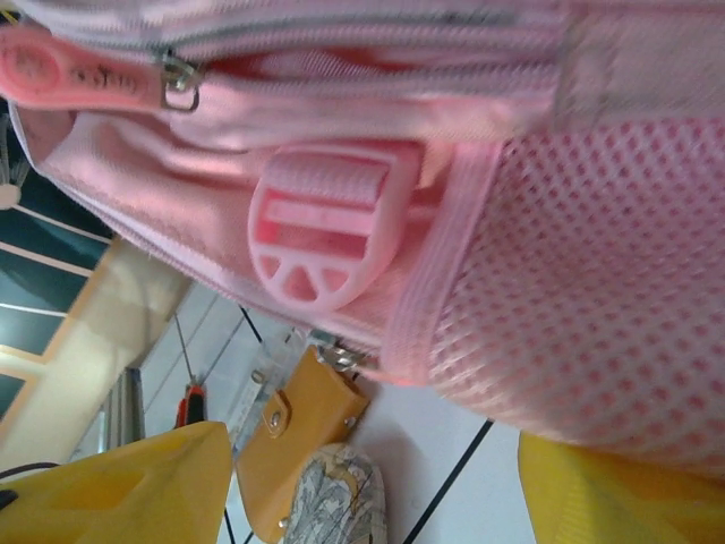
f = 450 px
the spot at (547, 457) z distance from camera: 0.079m
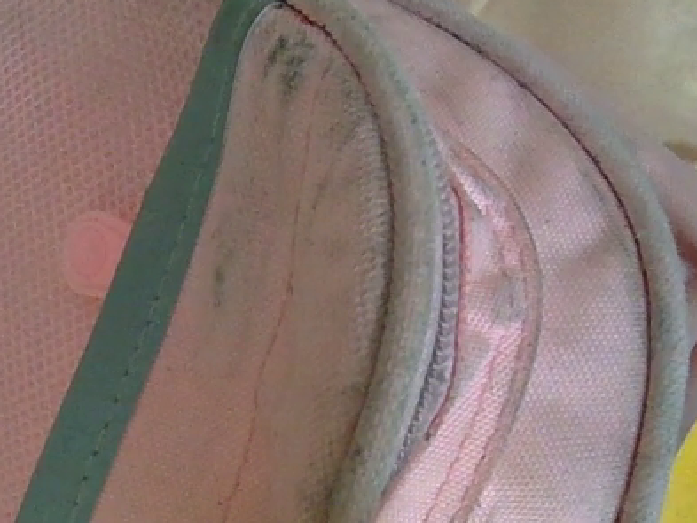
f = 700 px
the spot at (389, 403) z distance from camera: 0.071m
